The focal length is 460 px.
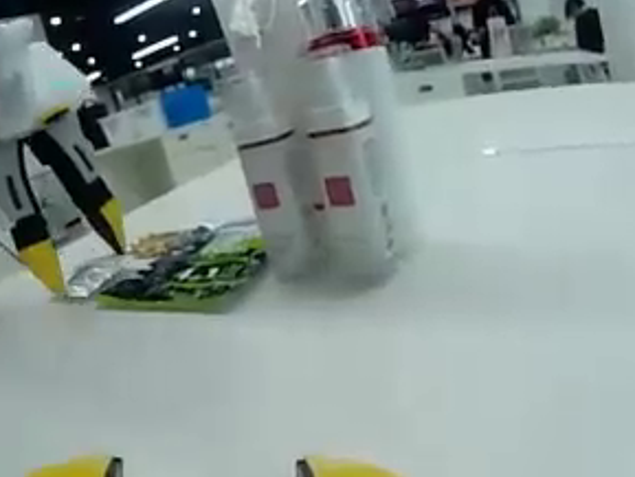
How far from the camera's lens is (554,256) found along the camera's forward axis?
0.236 metres

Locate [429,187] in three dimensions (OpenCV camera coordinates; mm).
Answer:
(100, -44, 402)

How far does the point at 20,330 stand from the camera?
28.7cm

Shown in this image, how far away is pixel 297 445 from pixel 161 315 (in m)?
0.153

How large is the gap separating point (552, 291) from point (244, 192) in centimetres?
40.9

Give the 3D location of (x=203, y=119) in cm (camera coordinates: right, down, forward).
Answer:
(-74.7, -81.0, 300.5)

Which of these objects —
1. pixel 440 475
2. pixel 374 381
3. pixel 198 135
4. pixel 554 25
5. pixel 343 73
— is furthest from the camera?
pixel 554 25

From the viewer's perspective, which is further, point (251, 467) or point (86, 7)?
point (86, 7)

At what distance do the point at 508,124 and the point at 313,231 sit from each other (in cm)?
47.0

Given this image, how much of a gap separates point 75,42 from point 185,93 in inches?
107.26

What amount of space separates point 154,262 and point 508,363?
0.931 feet

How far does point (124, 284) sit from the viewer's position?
32.3 cm

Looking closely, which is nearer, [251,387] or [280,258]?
[251,387]

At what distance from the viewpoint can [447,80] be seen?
2247 millimetres

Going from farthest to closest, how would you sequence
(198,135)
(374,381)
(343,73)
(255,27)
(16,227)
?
(198,135), (16,227), (255,27), (343,73), (374,381)

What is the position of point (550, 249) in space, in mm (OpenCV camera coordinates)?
(135, 5, 244)

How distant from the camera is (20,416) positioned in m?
0.184

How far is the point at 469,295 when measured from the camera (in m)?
0.220

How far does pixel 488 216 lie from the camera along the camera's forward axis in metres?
0.309

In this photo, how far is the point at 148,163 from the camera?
3.563 m

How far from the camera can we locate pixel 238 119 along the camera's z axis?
0.249m

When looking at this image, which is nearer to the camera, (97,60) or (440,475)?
(440,475)

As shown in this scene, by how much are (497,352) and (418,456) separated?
6.1 centimetres
